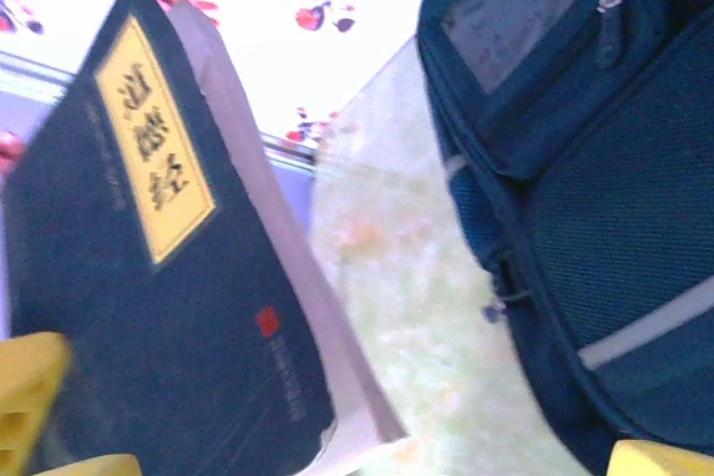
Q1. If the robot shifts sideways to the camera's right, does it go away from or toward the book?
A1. away from

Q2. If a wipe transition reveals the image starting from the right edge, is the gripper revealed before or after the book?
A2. before

